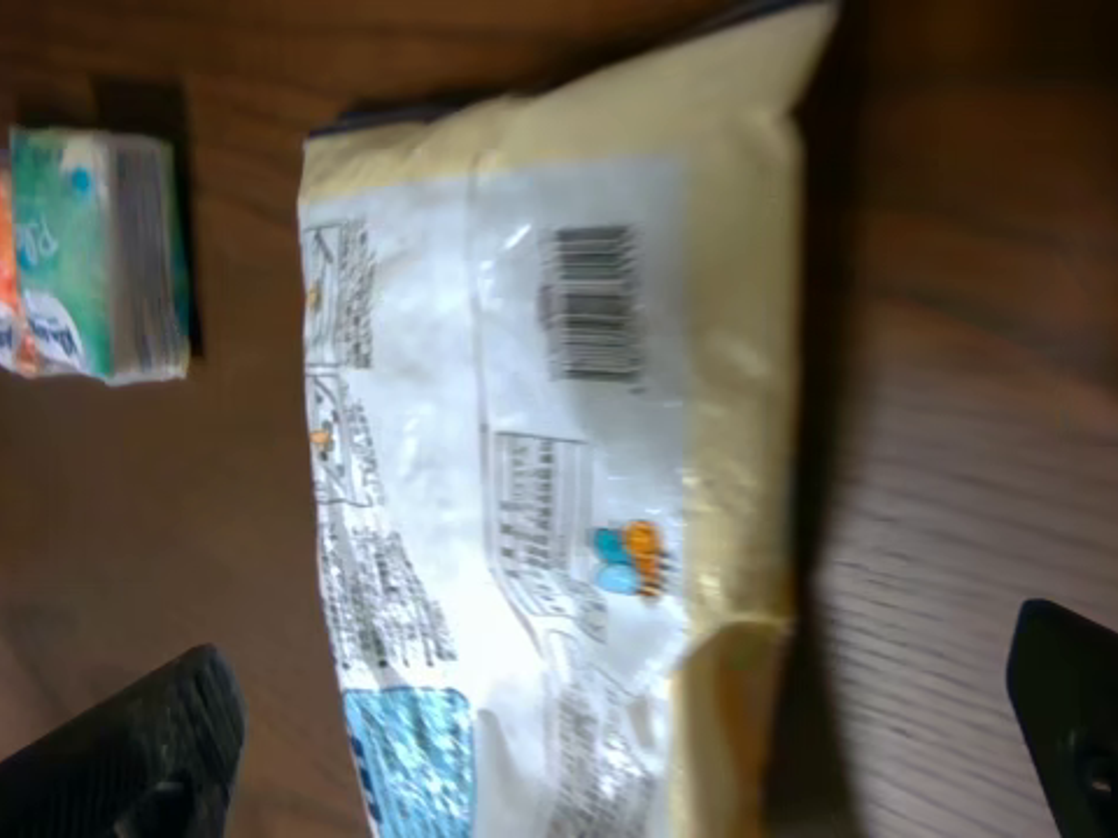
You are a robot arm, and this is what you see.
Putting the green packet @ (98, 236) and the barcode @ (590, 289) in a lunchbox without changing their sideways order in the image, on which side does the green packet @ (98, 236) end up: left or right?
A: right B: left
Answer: B
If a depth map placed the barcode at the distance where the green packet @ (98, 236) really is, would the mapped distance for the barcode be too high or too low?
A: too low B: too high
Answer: B
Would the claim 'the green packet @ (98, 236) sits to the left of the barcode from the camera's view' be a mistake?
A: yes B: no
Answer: B
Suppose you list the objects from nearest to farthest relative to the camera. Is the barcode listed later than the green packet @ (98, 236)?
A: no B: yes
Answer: A
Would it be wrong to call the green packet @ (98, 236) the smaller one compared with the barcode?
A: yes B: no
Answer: A
